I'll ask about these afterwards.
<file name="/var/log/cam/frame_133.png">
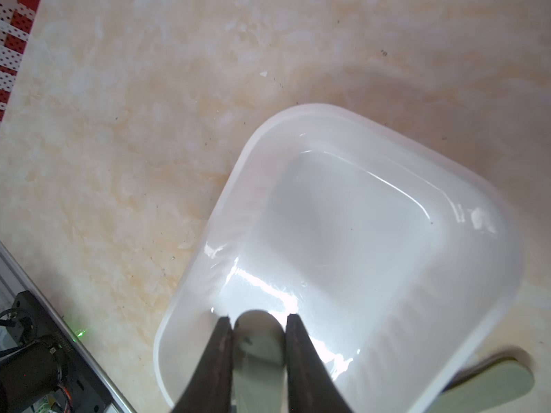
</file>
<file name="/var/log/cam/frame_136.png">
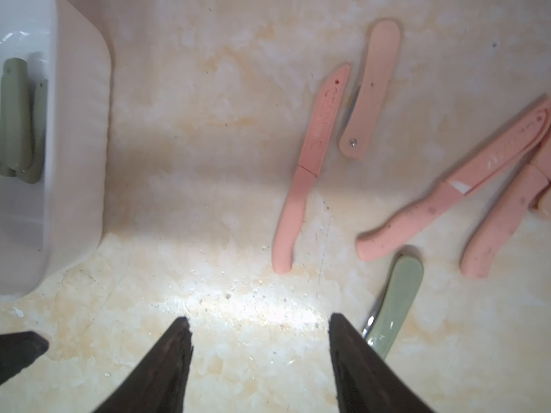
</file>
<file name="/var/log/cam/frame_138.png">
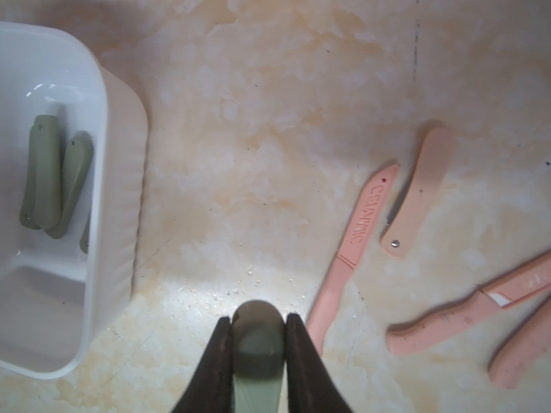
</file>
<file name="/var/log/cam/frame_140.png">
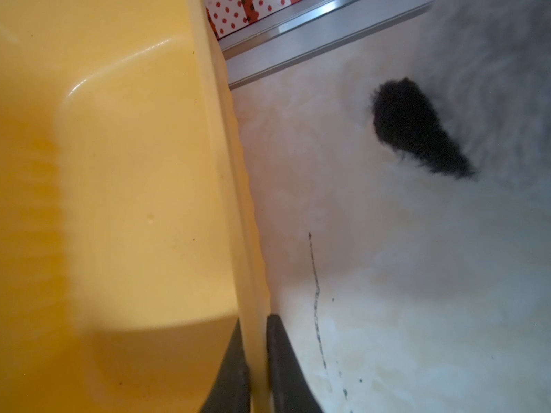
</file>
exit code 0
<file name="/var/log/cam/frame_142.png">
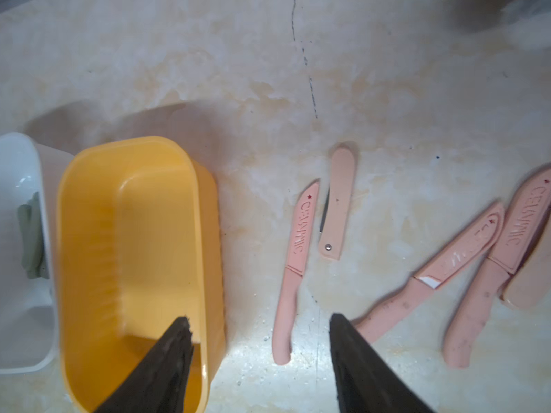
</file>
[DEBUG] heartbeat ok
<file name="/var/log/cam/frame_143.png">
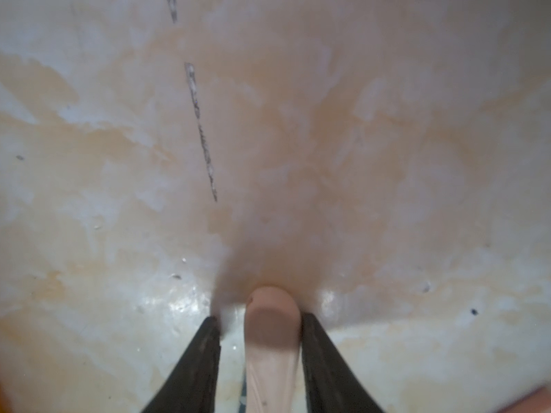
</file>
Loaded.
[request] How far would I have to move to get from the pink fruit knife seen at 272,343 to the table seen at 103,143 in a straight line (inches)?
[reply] 3.6 in
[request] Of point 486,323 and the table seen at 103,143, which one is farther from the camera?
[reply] point 486,323
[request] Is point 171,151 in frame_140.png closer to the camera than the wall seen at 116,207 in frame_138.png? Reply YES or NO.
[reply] YES
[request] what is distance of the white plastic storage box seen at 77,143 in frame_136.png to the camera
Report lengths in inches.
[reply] 6.9 in
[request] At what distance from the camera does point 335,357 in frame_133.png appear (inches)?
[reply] 8.3 in
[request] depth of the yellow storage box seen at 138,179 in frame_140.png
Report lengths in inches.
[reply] 5.9 in
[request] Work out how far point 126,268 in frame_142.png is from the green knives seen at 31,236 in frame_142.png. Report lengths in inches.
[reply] 6.3 in
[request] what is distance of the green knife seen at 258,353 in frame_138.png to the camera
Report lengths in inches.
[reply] 3.3 in
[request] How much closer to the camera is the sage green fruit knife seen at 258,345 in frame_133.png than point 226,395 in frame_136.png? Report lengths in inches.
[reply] 5.4 in
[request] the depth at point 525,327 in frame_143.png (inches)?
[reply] 4.2 in
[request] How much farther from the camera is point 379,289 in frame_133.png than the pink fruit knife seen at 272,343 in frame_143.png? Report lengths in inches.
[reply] 4.4 in
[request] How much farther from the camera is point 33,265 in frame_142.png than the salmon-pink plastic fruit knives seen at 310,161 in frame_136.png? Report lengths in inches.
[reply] 3.6 in
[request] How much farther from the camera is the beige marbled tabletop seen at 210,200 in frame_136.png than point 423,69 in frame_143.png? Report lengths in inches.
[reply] 5.5 in
